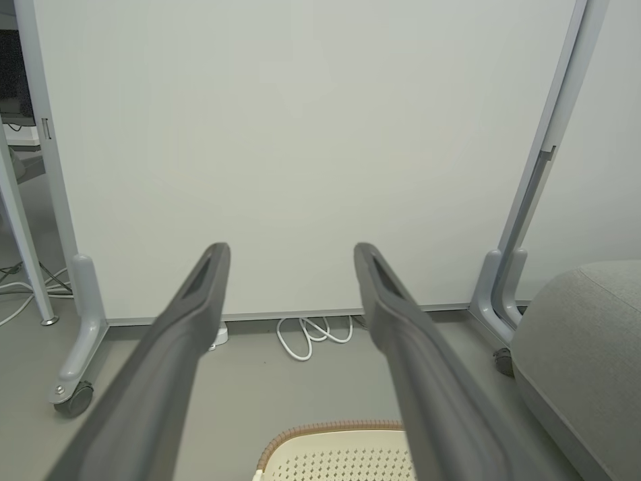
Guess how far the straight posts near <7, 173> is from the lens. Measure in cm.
65.4 centimeters
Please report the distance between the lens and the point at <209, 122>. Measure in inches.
23.2 inches
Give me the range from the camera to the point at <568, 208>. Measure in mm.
854 millimeters
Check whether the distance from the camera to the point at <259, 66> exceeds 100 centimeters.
no
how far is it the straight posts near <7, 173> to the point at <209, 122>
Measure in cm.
48.8 centimeters
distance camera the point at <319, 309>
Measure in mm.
830 millimeters
